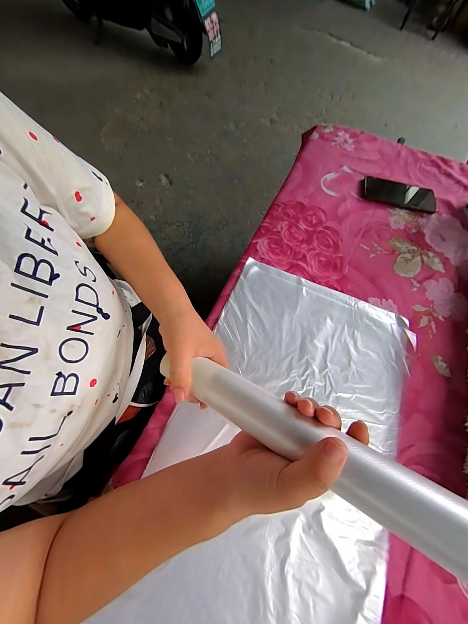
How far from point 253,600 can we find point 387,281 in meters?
0.494

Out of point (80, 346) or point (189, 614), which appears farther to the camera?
point (189, 614)

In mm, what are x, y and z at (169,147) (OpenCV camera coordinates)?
(-451, -1148, 1381)

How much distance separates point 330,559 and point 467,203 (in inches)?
28.73

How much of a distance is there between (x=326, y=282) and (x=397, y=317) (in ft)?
0.444

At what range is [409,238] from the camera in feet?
1.367

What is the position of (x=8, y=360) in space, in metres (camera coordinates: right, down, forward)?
(-0.167, 0.036, 0.146)

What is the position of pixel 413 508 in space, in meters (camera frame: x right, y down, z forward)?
(0.113, 0.124, 0.125)

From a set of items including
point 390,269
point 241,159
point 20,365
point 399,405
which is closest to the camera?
point 20,365

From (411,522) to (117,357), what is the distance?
305mm

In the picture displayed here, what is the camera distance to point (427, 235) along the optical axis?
0.416 meters

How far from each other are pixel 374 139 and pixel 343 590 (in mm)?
869

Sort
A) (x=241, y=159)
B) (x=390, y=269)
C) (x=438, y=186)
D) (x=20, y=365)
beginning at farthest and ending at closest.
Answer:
(x=241, y=159)
(x=438, y=186)
(x=390, y=269)
(x=20, y=365)

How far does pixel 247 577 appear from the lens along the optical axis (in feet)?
0.746

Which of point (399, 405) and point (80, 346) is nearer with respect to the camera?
point (80, 346)

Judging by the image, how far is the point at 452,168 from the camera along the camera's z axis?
0.497 metres

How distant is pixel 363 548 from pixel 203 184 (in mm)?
1540

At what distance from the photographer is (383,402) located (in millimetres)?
299

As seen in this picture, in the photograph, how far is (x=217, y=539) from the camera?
0.239 m

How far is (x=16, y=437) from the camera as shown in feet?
0.498

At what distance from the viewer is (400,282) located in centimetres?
38.0

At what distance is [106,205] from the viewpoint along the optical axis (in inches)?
9.69

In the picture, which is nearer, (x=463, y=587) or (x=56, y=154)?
(x=56, y=154)
